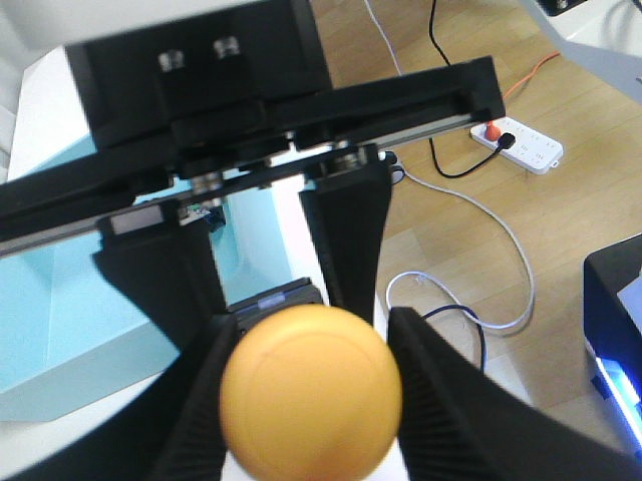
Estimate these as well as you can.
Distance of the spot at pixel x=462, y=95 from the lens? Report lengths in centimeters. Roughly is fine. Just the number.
14
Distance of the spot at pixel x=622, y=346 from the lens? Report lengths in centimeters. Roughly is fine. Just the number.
81
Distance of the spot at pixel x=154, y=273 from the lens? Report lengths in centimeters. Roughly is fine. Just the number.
12
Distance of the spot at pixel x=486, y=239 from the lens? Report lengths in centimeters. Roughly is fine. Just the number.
115
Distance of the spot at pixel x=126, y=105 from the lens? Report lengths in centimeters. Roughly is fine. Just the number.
11
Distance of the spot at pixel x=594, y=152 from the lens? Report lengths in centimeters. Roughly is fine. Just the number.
112
